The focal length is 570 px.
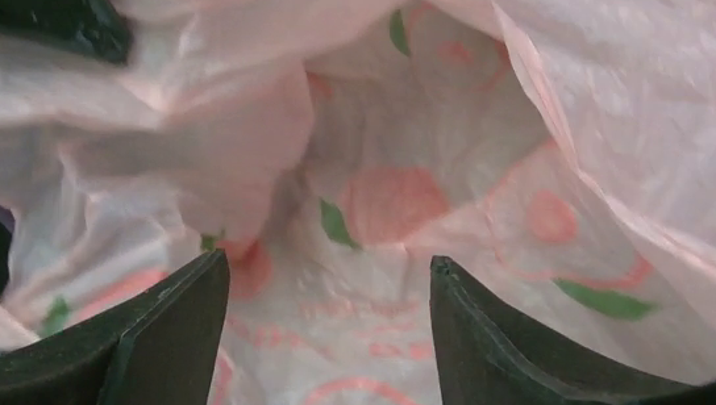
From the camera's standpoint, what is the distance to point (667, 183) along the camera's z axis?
0.164m

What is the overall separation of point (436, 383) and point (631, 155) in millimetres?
127

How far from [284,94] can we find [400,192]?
91 millimetres

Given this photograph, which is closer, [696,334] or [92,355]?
[92,355]

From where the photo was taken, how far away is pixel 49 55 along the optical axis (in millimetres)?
197

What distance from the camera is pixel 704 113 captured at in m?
0.167

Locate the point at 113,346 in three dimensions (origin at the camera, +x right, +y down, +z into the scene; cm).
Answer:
(-3.7, 2.2, 8.5)

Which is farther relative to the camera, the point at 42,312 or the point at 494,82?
the point at 494,82

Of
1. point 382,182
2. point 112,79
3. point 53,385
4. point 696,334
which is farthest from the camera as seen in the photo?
point 382,182

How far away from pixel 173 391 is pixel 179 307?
0.050 ft

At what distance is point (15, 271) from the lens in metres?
0.212

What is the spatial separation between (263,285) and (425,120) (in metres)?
0.126

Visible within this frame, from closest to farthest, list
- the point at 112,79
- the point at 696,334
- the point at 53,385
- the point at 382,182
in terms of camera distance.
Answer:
the point at 53,385
the point at 112,79
the point at 696,334
the point at 382,182

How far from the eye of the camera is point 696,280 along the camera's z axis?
0.515 feet

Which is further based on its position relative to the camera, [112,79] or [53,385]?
[112,79]

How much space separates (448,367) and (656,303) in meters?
0.169

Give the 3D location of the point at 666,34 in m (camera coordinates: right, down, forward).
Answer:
(0.093, -0.051, 0.173)

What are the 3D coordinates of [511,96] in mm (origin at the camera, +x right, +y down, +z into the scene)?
(83, -57, 309)

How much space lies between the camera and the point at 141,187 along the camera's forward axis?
0.707ft

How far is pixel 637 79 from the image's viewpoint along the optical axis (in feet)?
0.551

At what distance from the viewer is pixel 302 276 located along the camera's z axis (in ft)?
0.996

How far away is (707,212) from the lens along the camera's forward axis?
0.531 feet

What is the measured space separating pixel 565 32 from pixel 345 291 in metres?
0.168
